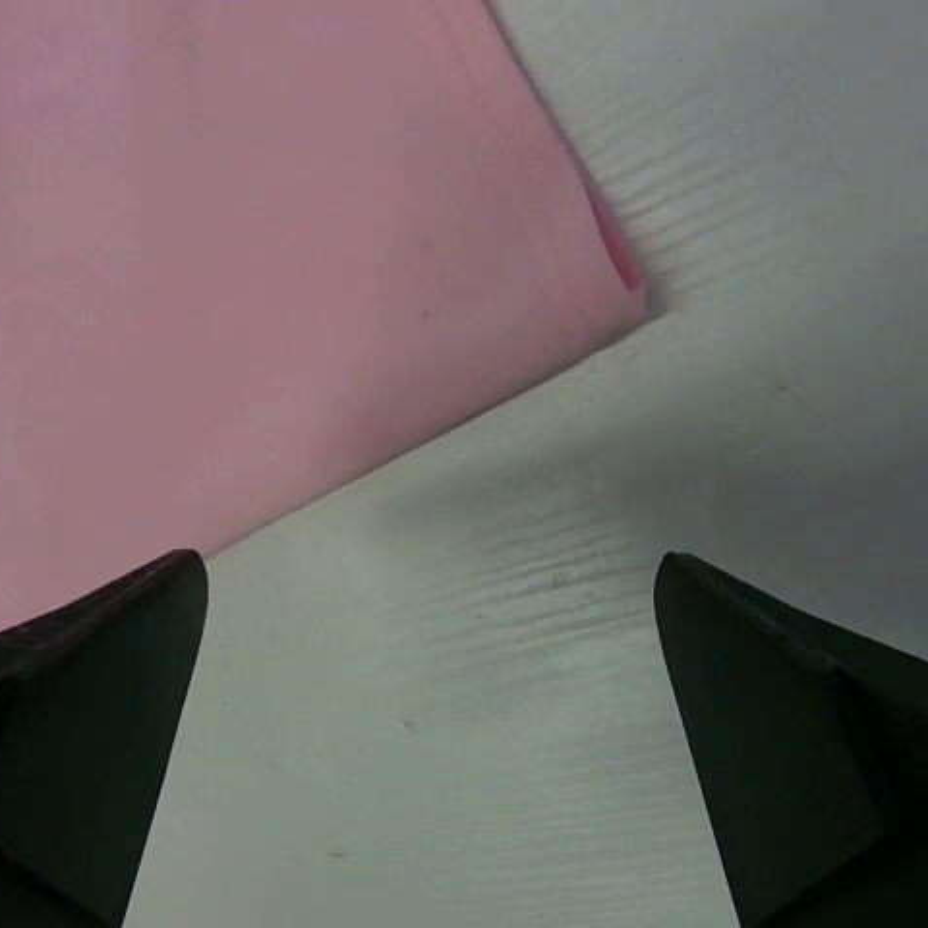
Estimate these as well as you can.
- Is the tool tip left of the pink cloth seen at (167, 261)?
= No.
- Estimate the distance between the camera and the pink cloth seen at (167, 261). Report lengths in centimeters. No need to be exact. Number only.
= 21
